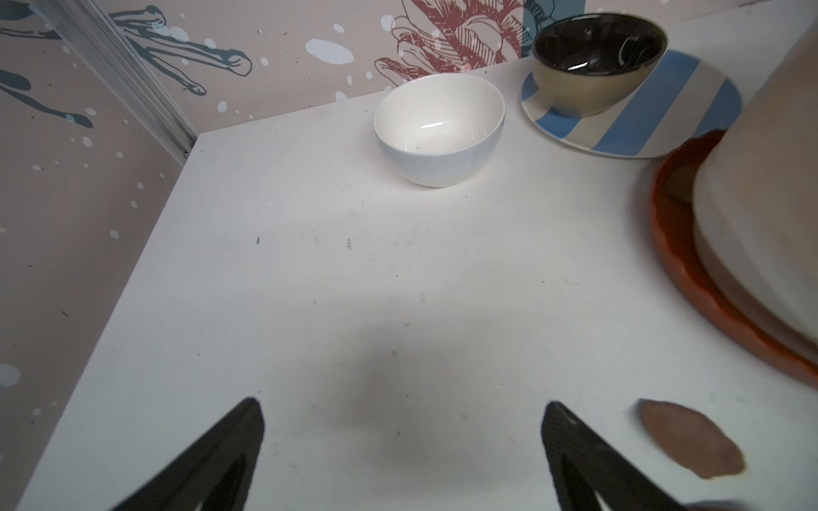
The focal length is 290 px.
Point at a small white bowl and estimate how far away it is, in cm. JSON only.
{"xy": [439, 128], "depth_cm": 30.7}
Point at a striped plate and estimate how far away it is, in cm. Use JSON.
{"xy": [664, 120], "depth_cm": 28.7}
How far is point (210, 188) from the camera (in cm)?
36.2
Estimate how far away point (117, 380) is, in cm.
24.0
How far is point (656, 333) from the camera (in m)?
0.191
